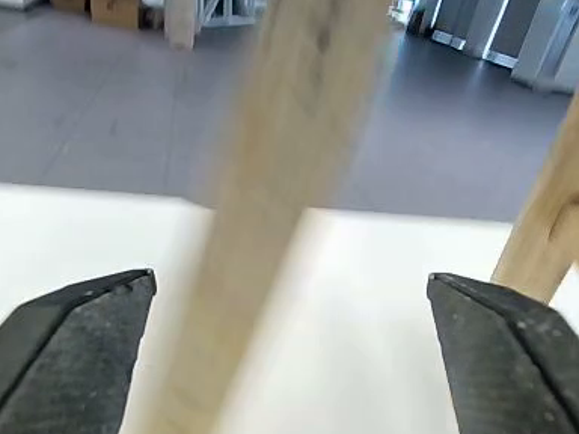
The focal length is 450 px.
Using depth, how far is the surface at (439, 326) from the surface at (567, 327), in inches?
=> Around 1.1 in
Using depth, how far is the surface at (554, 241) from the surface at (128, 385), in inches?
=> Around 9.6 in
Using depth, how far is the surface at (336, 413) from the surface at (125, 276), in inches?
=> Around 7.5 in
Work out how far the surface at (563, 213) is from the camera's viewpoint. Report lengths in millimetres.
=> Around 246 mm
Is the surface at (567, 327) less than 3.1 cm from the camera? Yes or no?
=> No
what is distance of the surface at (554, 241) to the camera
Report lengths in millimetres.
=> Around 251 mm
